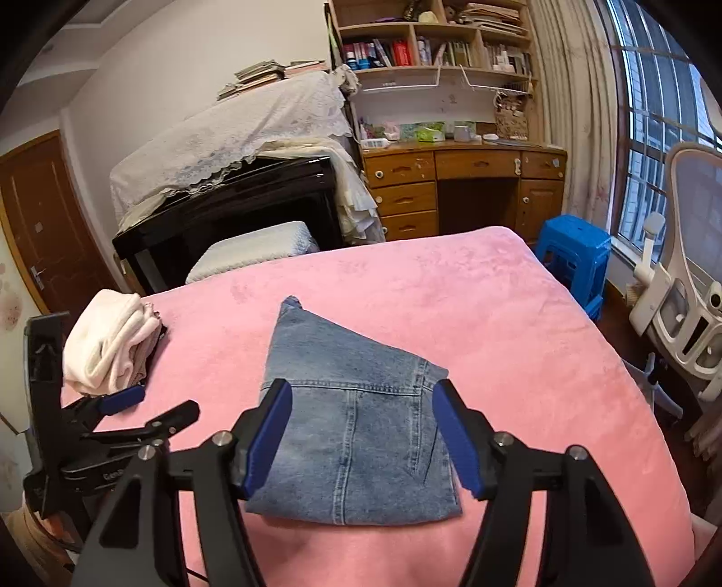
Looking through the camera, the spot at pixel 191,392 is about 46.1 cm away.
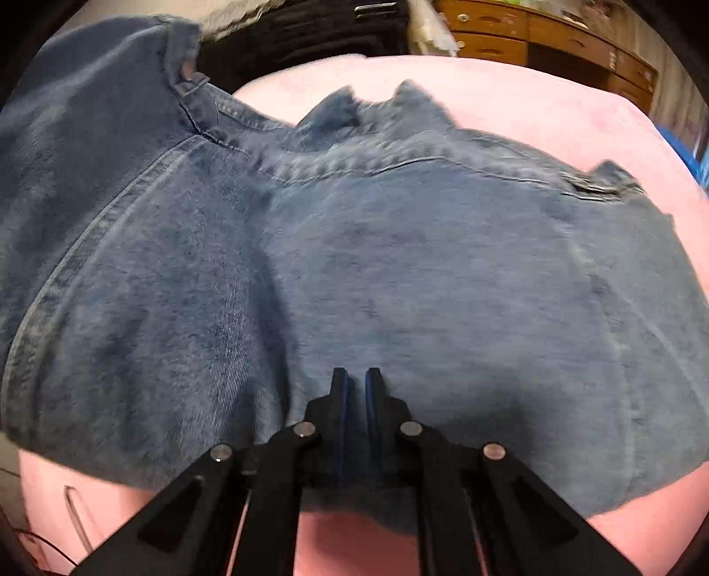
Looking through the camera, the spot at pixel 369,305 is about 13.0 cm away.
